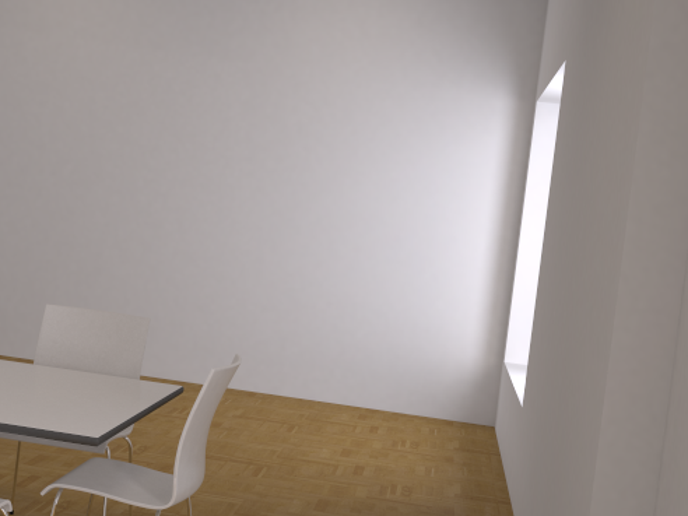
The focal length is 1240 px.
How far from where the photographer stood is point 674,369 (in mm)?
3720

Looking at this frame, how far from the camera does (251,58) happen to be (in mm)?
9644

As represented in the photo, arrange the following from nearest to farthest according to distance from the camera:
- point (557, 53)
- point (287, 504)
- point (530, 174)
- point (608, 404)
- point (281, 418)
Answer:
point (608, 404)
point (287, 504)
point (557, 53)
point (281, 418)
point (530, 174)

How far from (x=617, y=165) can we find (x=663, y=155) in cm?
40

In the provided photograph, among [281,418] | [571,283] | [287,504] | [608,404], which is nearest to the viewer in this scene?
[608,404]

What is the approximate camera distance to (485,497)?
23.0 ft

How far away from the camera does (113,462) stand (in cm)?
447

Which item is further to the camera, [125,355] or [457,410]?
[457,410]

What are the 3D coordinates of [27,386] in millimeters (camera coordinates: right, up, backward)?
(-1136, -462, -4383)

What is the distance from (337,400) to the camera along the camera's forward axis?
9.66 metres

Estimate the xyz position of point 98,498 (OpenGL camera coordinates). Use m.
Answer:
(-1.16, -1.14, -5.80)

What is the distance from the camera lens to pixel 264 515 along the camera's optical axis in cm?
592

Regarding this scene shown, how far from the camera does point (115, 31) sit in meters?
9.72

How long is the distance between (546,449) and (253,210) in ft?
15.5

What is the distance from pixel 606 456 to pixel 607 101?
1466 mm

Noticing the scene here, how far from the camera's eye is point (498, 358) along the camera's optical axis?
9541 mm

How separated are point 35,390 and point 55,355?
973mm

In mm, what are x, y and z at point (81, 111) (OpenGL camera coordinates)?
(-2096, 1175, -9764)

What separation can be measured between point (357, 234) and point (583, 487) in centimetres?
572

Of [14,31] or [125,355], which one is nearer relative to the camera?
[125,355]

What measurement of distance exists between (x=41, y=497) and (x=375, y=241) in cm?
442

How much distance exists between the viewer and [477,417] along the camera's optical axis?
9567 mm

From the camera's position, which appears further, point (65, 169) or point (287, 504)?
point (65, 169)
